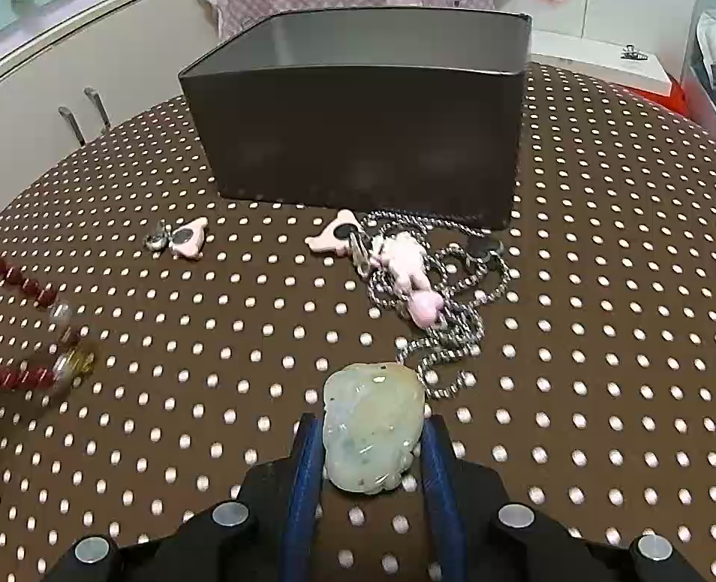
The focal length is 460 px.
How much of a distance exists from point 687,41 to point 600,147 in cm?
150.6

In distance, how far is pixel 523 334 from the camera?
0.147m

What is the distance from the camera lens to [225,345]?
0.159 meters

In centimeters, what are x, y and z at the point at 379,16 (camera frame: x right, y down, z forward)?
(1.0, -14.4, 21.3)

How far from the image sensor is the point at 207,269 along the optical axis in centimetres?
18.7

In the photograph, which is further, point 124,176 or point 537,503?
point 124,176

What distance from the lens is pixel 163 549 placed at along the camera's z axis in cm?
6.8

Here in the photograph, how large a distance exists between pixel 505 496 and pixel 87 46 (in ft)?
3.040

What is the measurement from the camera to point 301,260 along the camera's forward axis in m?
0.185

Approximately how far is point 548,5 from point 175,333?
1614 millimetres

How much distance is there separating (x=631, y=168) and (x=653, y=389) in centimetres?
13.3

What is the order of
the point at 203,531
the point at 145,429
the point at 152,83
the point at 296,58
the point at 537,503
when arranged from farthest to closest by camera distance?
1. the point at 152,83
2. the point at 296,58
3. the point at 145,429
4. the point at 537,503
5. the point at 203,531

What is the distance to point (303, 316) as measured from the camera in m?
0.164

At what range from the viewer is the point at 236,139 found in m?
0.192

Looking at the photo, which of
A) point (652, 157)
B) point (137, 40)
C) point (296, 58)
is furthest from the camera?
point (137, 40)

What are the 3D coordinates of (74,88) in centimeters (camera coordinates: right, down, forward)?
(-51.2, -37.2, 67.1)

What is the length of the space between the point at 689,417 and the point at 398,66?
150 mm

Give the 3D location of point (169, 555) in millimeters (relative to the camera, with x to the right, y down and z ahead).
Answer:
(-31, 43, 63)

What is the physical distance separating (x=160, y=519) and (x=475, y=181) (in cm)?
15.9

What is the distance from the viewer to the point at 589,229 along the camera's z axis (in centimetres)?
17.8

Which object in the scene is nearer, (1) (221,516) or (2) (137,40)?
(1) (221,516)

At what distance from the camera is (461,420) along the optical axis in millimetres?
130
